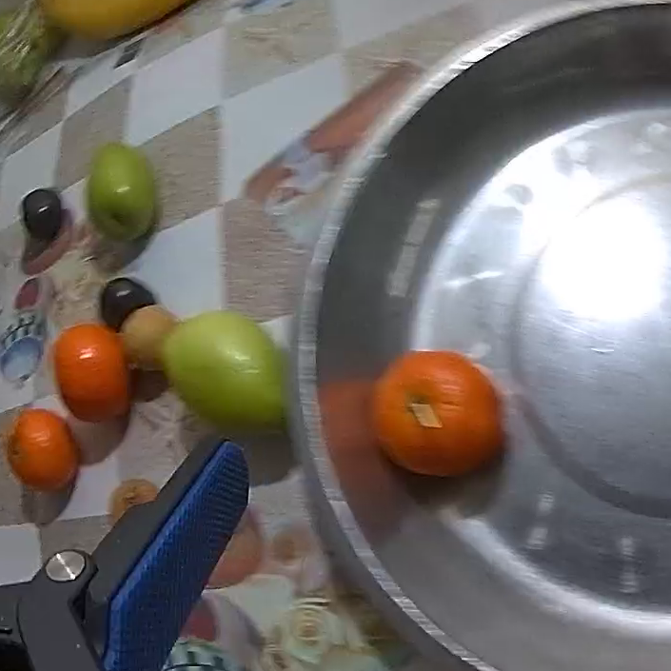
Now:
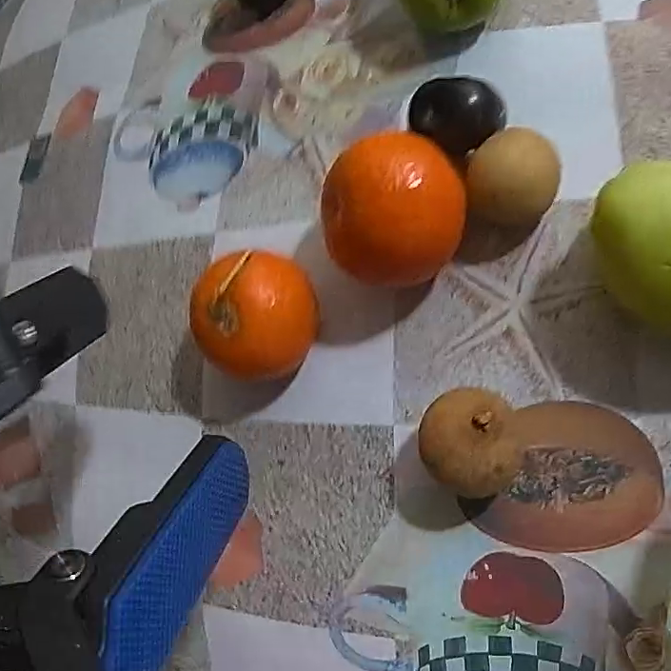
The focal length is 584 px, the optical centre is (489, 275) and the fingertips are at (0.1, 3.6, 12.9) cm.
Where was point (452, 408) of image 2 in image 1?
[119, 492]
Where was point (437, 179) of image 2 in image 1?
[103, 349]
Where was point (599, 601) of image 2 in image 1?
[238, 625]
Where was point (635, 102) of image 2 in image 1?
[233, 264]
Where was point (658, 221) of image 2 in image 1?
[184, 357]
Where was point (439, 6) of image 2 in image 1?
[111, 227]
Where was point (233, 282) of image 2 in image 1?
[17, 427]
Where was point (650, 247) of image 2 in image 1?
[181, 374]
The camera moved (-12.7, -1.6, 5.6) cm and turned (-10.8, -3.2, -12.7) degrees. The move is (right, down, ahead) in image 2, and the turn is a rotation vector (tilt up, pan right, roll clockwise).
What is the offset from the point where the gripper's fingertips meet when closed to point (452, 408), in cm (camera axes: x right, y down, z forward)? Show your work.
Match in image 1: (119, 492)
Lens distortion: too large to triangulate
Estimated depth ≈ 13.3 cm
Right of the camera = (x - centre x) * depth / focal length = (452 - 489) * 13.3 / 584 = -0.8 cm
Down from the camera = (y - centre y) * depth / focal length = (408 - 275) * 13.3 / 584 = 3.0 cm
From the fingertips = (right, down, depth) - fingertips = (-0.8, 3.0, 13.3) - (0.1, 3.6, 12.9) = (-0.9, -0.6, 0.4) cm
Between the fingers? maybe
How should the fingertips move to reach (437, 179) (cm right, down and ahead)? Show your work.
Match in image 1: (103, 349)
Lens distortion: too large to triangulate
Estimated depth ≈ 13.8 cm
Right of the camera = (x - centre x) * depth / focal length = (437 - 489) * 13.8 / 584 = -1.2 cm
Down from the camera = (y - centre y) * depth / focal length = (179 - 275) * 13.8 / 584 = -2.3 cm
From the fingertips = (right, down, depth) - fingertips = (-1.2, -2.3, 13.8) - (0.1, 3.6, 12.9) = (-1.3, -5.9, 0.9) cm
Between the fingers? no
